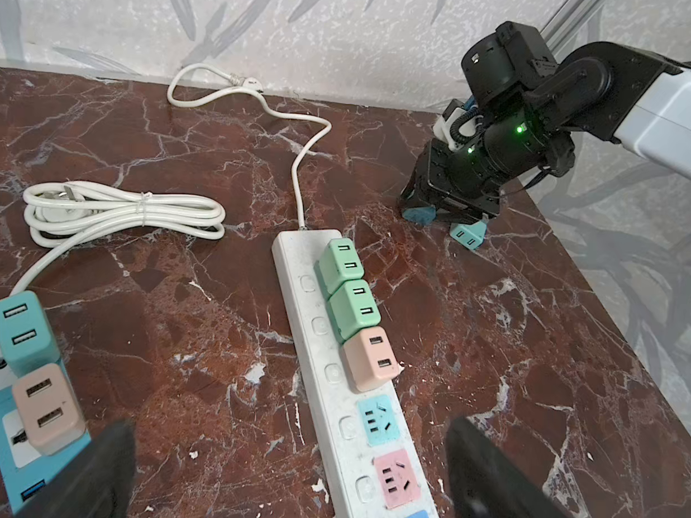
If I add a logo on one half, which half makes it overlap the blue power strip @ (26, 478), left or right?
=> Left
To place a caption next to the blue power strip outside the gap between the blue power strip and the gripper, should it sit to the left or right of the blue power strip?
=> Left
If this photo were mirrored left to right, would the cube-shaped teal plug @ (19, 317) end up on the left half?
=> No
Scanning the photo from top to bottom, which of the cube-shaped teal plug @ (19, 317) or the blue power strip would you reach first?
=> The cube-shaped teal plug
